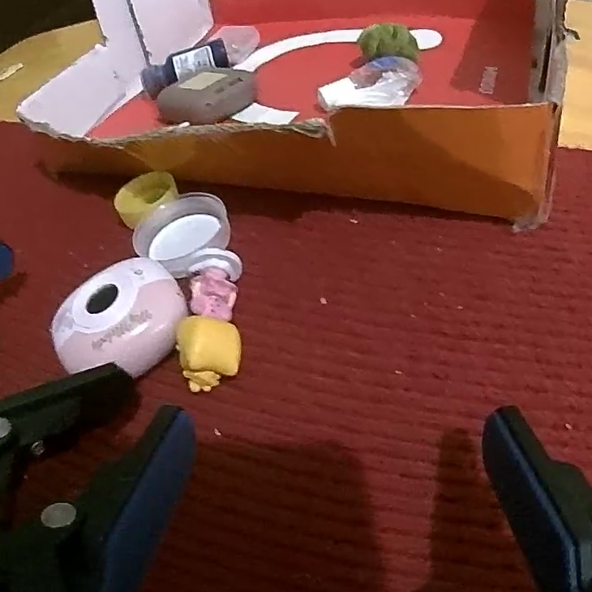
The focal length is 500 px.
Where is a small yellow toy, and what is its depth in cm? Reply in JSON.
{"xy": [207, 342], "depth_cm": 15.0}
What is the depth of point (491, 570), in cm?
11.0
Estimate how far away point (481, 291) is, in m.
0.17
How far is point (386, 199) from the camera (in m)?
0.20
